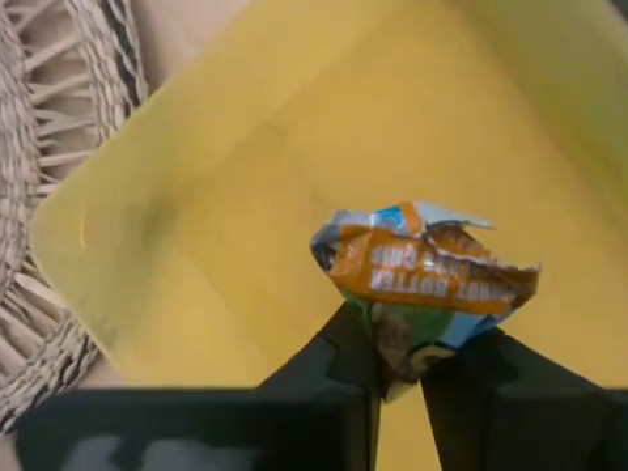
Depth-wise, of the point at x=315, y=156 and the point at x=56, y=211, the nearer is the point at x=56, y=211.
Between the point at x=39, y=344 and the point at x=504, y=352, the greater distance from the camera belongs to the point at x=39, y=344.
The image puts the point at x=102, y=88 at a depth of 0.20 metres.
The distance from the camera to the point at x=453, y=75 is 0.17 metres.
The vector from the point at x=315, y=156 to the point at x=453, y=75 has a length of 0.07 metres.
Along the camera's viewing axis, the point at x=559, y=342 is 0.18 metres out.
